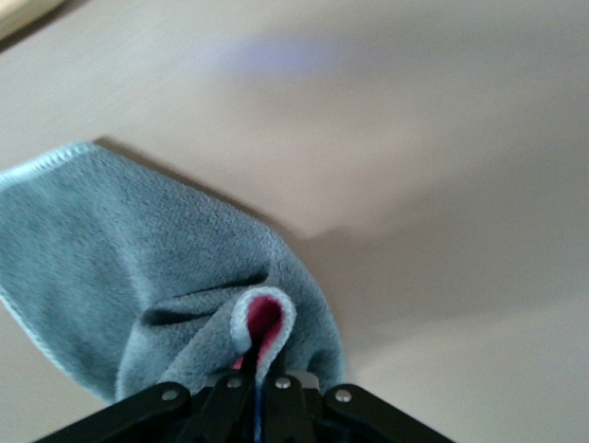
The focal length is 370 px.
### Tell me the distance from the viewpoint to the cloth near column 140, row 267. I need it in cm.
15.8 cm

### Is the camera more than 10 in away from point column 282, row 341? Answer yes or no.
no

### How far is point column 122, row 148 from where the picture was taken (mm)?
148 mm

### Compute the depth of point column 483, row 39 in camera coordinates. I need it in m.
0.129 m

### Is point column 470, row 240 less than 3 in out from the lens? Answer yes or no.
no

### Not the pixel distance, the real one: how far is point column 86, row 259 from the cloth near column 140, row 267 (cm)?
2.5 cm

